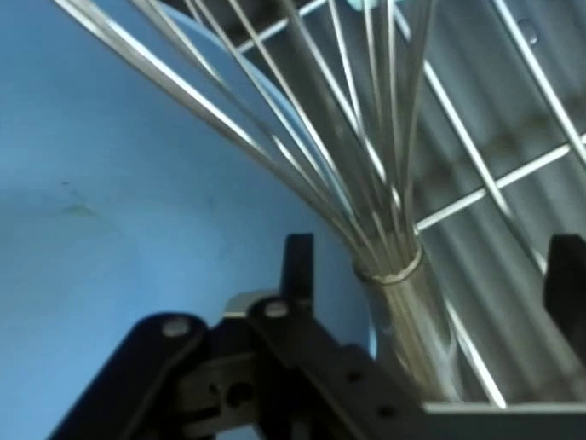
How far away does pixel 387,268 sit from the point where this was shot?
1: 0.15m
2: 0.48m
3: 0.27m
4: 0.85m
1: 0.15m
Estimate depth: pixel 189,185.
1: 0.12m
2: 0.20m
2: 0.20m
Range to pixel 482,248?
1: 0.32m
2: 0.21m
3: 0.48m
2: 0.21m
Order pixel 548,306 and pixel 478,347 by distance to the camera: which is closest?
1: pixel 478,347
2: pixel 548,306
2: pixel 548,306
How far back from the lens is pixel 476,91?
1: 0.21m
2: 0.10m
1: 0.21m
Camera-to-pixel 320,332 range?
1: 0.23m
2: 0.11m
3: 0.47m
2: 0.11m
